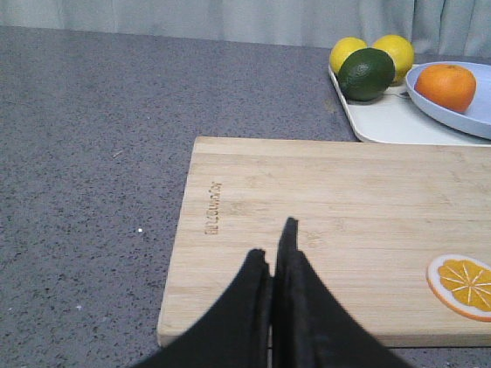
The true width of the orange at (447, 84) is 0.068 metres.
The camera depth at the orange at (447, 84) is 0.525 metres.
